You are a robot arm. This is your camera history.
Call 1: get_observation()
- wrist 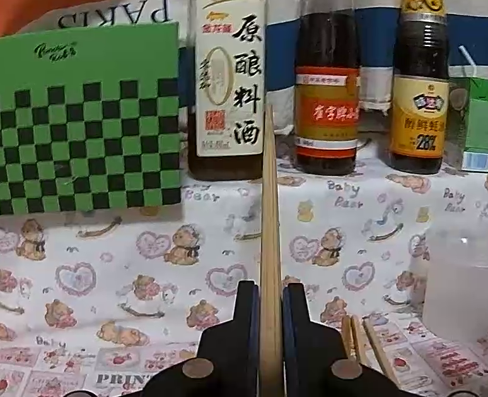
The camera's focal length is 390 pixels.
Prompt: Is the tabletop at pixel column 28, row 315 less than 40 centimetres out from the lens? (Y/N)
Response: Y.

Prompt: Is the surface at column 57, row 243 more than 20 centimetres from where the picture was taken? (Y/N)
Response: Y.

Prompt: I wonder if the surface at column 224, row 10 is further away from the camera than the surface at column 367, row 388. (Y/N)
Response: Y.

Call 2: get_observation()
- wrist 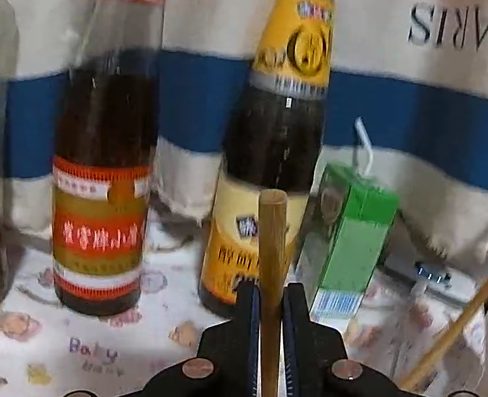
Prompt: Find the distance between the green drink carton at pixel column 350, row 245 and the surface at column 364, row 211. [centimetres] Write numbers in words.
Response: Three centimetres.

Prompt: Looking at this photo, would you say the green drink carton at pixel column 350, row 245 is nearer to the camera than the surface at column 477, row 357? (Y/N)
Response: Y.

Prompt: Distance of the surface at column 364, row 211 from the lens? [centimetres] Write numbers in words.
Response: Twenty-six centimetres.

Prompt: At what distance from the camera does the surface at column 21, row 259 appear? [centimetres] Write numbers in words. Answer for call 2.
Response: Twenty-six centimetres.

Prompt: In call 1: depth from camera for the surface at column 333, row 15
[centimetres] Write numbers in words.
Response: Thirty-two centimetres.

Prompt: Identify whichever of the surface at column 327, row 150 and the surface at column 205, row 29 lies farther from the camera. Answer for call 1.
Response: The surface at column 327, row 150.

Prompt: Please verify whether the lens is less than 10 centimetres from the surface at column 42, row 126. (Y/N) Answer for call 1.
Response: N.

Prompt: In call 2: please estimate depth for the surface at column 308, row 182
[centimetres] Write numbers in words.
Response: Twenty-four centimetres.

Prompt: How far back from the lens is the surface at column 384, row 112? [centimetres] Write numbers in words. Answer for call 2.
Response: Thirty centimetres.

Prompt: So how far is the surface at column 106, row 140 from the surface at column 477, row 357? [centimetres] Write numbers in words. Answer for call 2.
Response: Forty centimetres.

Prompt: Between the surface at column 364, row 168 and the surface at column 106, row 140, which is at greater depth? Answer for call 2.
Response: The surface at column 364, row 168.

